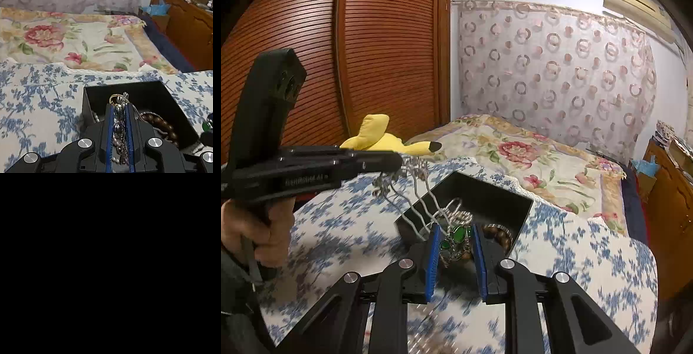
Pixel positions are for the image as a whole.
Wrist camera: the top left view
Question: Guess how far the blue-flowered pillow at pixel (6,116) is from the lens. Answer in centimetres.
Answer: ~24.5 cm

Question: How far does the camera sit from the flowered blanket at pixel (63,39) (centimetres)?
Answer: ~98.9 cm

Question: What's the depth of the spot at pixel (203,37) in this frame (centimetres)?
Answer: ~139.8 cm

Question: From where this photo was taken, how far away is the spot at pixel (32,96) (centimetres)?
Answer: ~28.7 cm

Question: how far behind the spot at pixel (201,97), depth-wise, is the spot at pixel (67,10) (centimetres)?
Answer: ~154.9 cm

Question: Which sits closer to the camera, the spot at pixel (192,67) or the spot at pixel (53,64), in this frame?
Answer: the spot at pixel (53,64)

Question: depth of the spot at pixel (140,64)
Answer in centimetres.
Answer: ~91.1 cm

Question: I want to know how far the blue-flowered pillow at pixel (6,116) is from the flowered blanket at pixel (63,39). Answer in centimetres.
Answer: ~81.7 cm

